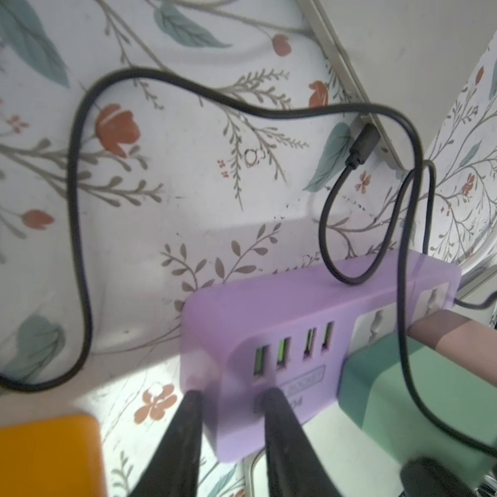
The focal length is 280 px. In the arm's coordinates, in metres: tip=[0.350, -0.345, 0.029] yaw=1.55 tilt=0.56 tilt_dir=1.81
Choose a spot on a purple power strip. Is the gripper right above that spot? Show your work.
Purple power strip: pixel (241, 316)
Spot straight below the gripper: (241, 403)
Error right in the picture ≈ 0.002 m
Error up in the picture ≈ 0.030 m
Picture right, in the arm's axes = (cos(yaw), sin(yaw)) = (cos(1.55), sin(1.55)) = (0.021, 1.000)
Picture up, in the arm's axes = (-sin(yaw), cos(yaw)) = (-1.000, 0.021)
Move = error right · picture right + error up · picture up = 0.002 · (0.021, 1.000) + 0.030 · (-1.000, 0.021) = (-0.030, 0.003) m
Goal = tip + move = (0.350, -0.345) + (-0.030, 0.003) = (0.320, -0.342) m
Distance to move = √((-0.030)² + 0.003²) = 0.030 m
Lined up (within 0.02 m)? 0.030 ≥ 0.02, so no
